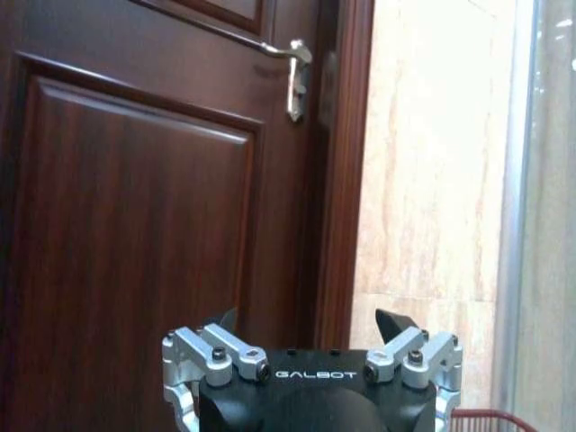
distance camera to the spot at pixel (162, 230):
59.0 cm
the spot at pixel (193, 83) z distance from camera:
61.0 cm
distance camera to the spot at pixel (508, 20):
82.6 cm
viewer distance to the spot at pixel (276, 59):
67.5 cm
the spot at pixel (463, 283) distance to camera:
75.4 cm
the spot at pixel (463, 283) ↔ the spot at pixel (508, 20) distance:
57.3 cm
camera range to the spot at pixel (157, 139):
58.8 cm
